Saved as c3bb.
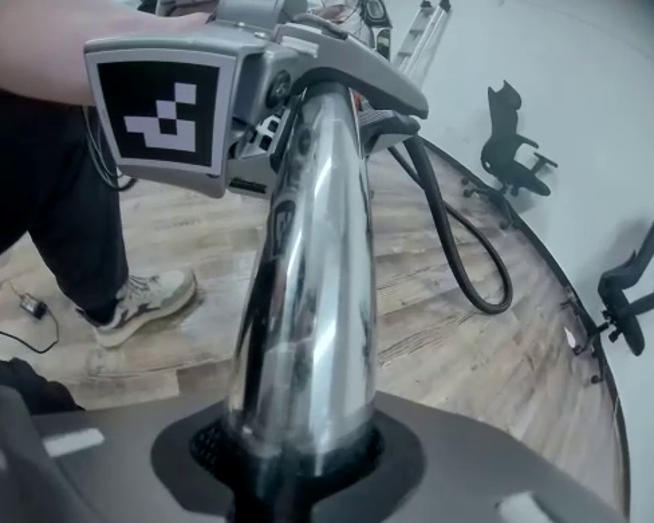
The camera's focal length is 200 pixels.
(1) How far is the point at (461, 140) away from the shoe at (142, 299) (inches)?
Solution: 113.5
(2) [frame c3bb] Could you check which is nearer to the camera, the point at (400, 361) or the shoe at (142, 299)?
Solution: shoe at (142, 299)
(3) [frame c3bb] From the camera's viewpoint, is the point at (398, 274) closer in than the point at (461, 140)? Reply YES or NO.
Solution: YES
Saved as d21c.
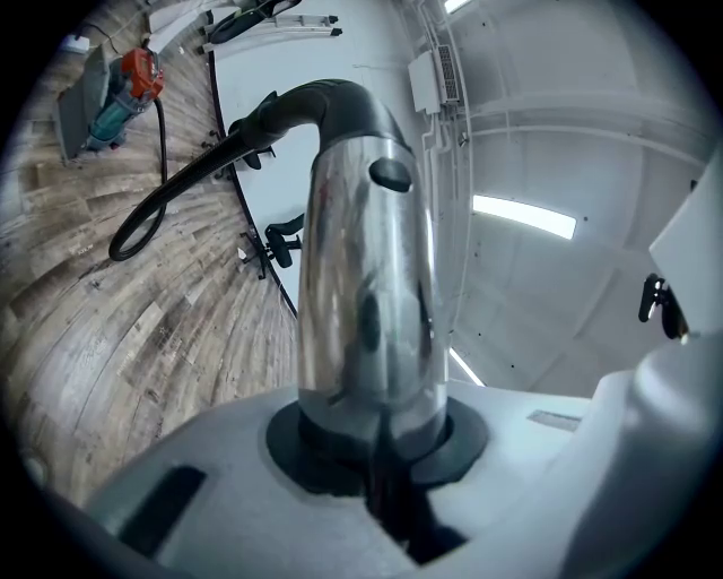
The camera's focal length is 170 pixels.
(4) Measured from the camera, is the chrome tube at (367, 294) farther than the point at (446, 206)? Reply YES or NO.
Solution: NO
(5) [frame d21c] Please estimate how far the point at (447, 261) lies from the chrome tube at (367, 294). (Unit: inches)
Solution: 143.8
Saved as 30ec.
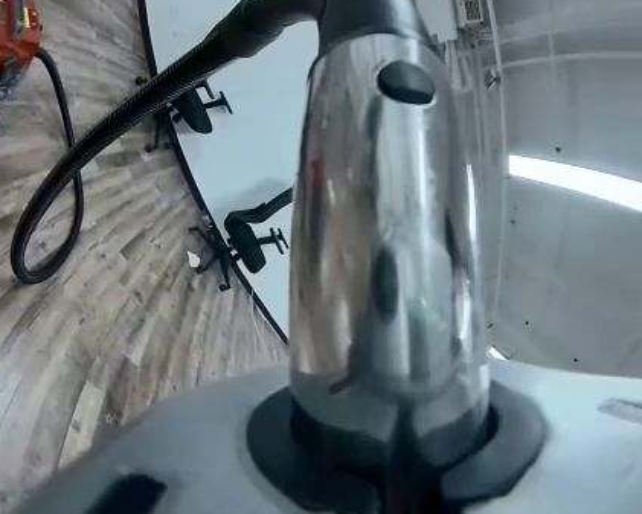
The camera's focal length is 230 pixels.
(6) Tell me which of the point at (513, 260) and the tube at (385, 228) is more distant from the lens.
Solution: point at (513, 260)
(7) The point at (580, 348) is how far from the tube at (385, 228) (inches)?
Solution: 184.9
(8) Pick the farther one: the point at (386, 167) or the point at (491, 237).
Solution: point at (491, 237)
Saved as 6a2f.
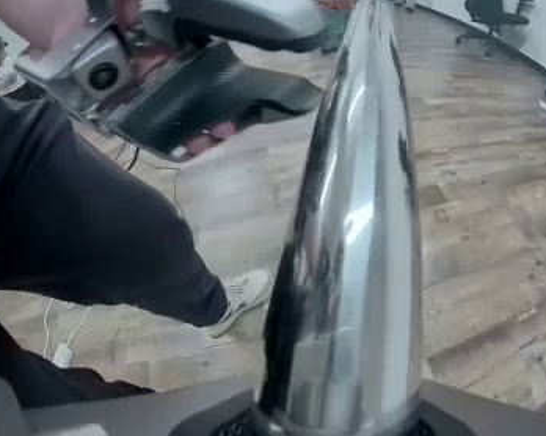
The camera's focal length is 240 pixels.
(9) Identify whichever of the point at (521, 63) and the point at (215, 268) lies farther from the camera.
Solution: point at (521, 63)
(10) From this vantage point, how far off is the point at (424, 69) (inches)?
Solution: 55.1
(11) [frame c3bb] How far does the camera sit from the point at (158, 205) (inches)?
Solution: 23.2
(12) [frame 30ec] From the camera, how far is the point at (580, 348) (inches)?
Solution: 82.3
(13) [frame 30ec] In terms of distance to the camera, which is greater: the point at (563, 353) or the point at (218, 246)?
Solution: point at (563, 353)
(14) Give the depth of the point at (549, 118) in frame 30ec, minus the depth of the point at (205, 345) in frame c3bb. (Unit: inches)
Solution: 39.1
